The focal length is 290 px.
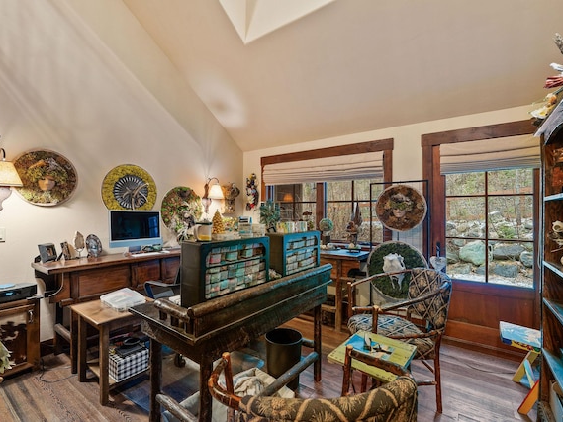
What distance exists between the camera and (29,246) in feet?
8.34

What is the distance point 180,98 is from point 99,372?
3209mm

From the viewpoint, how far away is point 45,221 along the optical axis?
2638 mm

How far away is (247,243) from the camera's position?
1618 millimetres

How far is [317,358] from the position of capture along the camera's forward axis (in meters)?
2.11

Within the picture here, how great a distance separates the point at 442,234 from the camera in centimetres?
310

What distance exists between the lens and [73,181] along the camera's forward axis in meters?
2.81

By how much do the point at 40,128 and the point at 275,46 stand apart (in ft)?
7.95

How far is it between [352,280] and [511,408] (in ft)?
5.04

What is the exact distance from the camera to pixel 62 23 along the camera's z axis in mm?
2758

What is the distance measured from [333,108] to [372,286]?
82.9 inches

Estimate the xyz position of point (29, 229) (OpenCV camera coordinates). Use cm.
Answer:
(-231, 17, 255)

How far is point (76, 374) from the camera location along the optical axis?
229cm

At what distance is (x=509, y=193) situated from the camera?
2.84 metres

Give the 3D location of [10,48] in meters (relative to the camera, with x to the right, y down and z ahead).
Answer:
(-2.38, -1.43, 2.44)

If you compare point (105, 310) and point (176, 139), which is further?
point (176, 139)

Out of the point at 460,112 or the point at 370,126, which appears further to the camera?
the point at 370,126

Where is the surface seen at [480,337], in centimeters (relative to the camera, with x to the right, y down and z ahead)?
(195, 124, 286)

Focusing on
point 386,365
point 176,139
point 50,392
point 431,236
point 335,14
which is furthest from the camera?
point 176,139

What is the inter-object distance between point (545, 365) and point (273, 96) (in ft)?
11.2

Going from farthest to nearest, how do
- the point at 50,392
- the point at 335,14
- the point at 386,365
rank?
the point at 335,14
the point at 50,392
the point at 386,365

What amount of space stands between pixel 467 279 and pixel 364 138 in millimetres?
1945

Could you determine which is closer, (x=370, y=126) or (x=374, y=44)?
(x=374, y=44)
